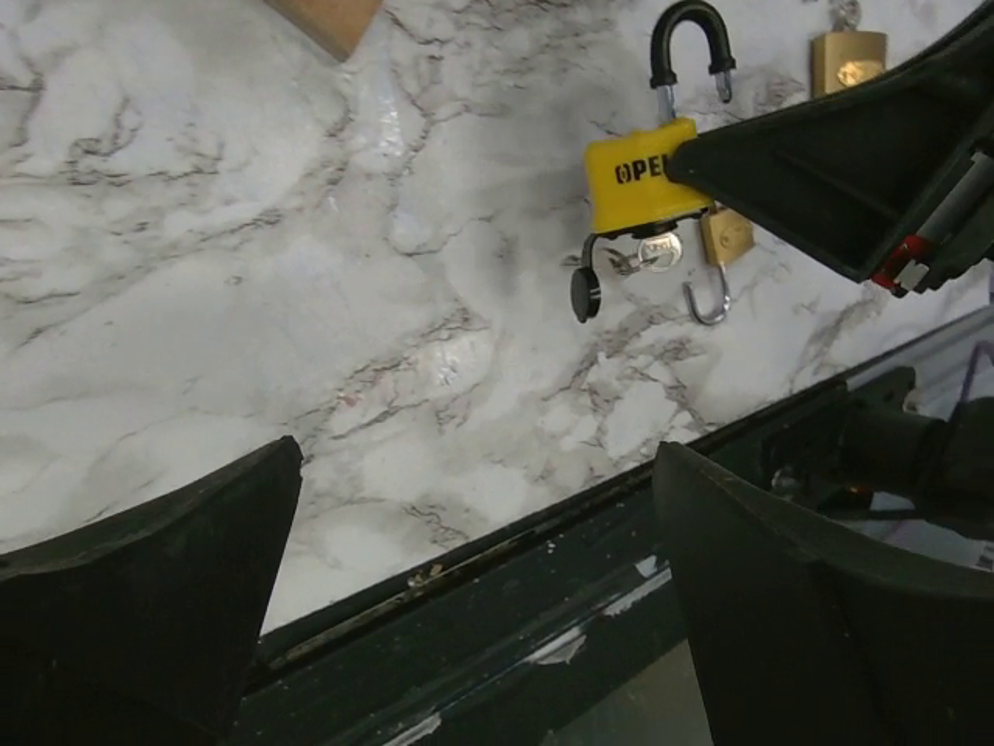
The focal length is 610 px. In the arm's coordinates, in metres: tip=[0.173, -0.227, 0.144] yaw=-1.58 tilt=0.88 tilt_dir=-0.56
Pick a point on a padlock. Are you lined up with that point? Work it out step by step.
Padlock: at (847, 55)
Spot straight below the gripper: (321, 385)
Offset right in the picture ≈ 0.347 m
Offset up in the picture ≈ 0.189 m
Picture right, in the arm's axes = (cos(yaw), sin(yaw)) = (cos(-1.58), sin(-1.58)) = (-0.009, -1.000)
Picture up, in the arm's axes = (-sin(yaw), cos(yaw)) = (1.000, -0.009)
Move = offset right · picture right + offset up · picture up = 0.347 · (-0.009, -1.000) + 0.189 · (1.000, -0.009) = (0.186, -0.349) m
Target = tip + move = (0.173, -0.227) + (0.186, -0.349) = (0.359, -0.576) m
Length of the move = √(0.186² + (-0.349)²) = 0.395 m
Lined up (within 0.02 m)? 0.395 ≥ 0.02, so no
